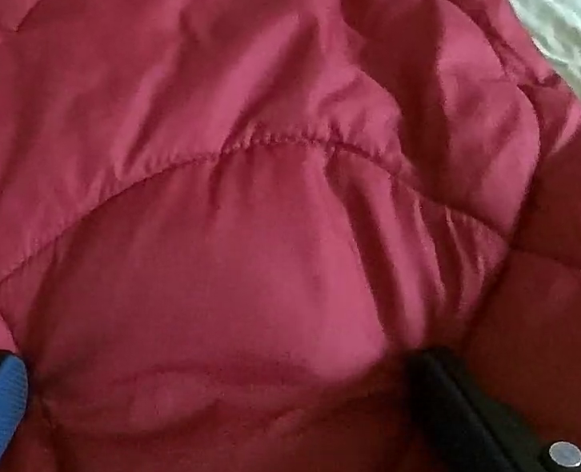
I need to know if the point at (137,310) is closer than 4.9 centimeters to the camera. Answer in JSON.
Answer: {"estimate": false}
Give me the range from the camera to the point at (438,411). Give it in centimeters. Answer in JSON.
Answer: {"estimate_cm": 9.8}
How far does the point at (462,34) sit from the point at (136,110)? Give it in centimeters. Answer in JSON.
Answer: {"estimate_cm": 10.1}
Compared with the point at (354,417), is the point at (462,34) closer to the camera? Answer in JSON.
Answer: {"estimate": false}
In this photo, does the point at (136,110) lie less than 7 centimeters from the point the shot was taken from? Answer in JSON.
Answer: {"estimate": false}
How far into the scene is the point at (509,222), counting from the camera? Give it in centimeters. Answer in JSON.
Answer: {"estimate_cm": 12.2}
